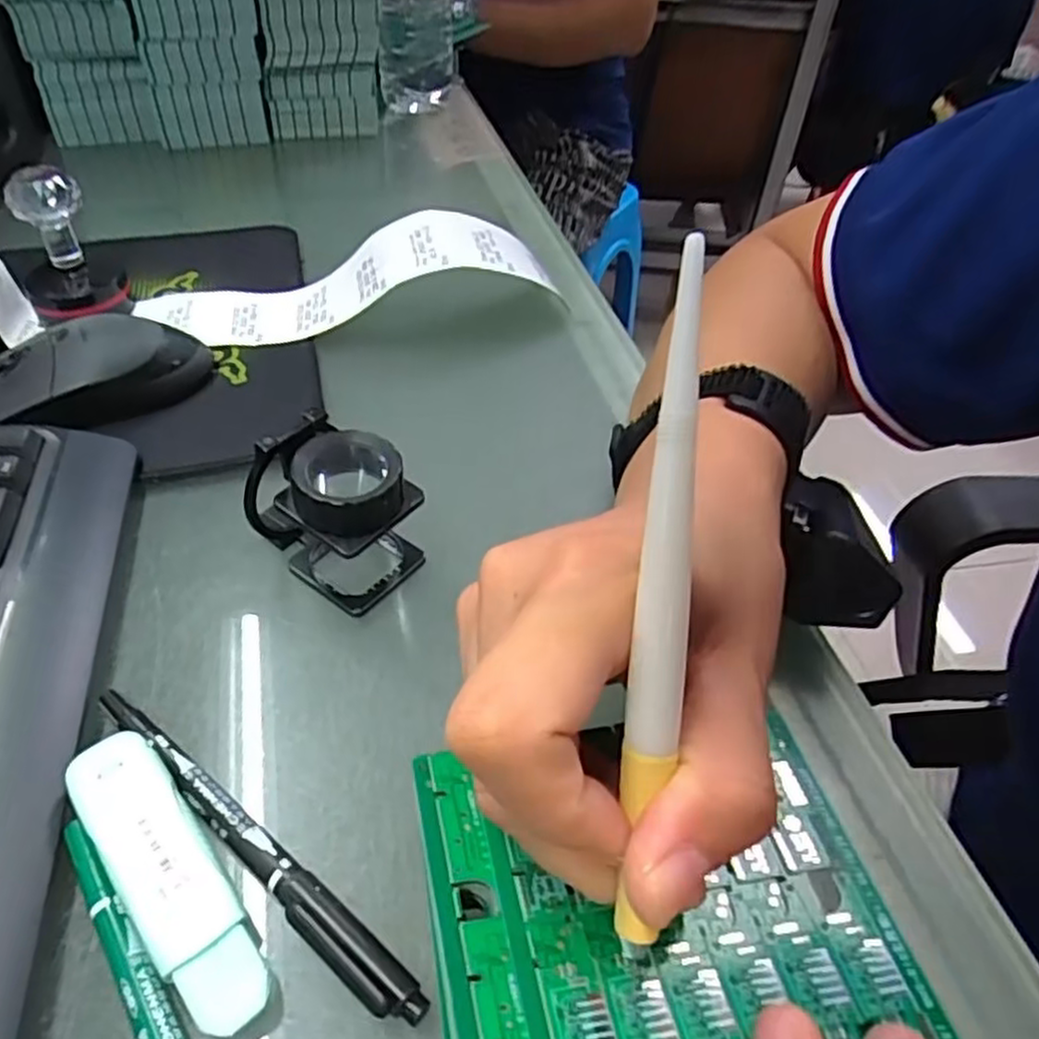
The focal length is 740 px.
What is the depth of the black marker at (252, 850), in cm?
21.4
